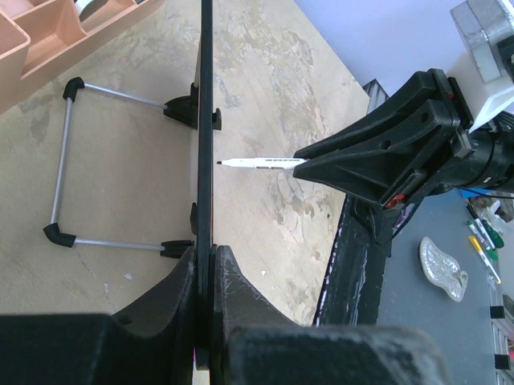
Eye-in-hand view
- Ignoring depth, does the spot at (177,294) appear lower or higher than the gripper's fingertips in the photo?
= lower
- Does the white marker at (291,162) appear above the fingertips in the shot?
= yes
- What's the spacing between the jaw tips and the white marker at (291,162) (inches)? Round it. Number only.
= 7
